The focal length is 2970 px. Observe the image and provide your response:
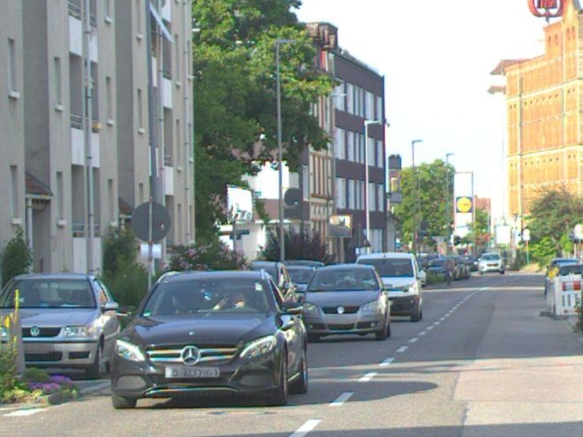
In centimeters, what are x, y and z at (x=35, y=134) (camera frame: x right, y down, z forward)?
(-555, -180, 6442)

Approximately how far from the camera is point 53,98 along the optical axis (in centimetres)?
7047

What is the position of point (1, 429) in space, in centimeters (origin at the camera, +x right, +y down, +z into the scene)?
(-259, 187, 2654)

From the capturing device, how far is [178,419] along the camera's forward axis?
27608mm

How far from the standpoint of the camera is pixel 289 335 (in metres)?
30.8

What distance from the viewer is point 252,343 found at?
30.6 metres

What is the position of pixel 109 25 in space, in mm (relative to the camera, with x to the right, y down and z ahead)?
(-4645, -4909, 76131)

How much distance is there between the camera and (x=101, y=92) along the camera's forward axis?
76299mm

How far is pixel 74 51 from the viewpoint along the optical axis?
70513 millimetres

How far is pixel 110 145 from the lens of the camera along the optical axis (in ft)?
249

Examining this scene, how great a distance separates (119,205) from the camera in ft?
259

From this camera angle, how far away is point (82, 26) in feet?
236

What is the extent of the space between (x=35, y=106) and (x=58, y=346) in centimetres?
2660
